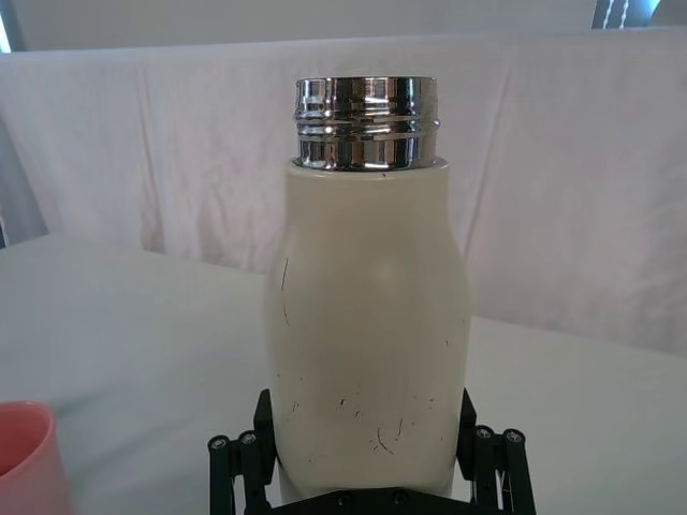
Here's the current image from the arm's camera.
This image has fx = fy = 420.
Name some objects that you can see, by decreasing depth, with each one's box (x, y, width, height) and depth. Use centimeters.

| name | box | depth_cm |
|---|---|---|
| white cloth curtain | [0, 31, 687, 323] | 45.4 |
| pink cup | [0, 401, 71, 114] | 21.7 |

